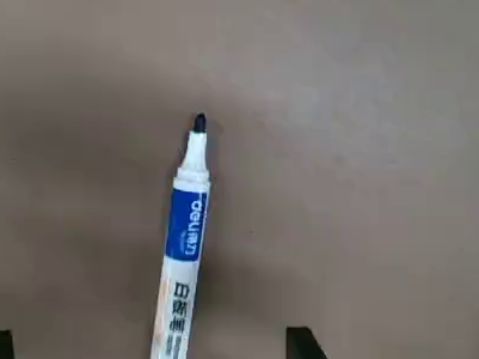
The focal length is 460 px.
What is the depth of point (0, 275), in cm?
20.2
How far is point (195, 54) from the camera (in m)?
0.18
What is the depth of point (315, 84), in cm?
18.3
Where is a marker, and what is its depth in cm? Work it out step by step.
Position in the image: (178, 286)
Edges: (160, 273), (197, 278)
Apparent size = √((197 - 160)² + (278 - 273)²) = 37 px
Real size ≈ 1.5 cm
Depth = focal length × real size / apparent size = 460 × 1.5 / 37 = 18.6 cm
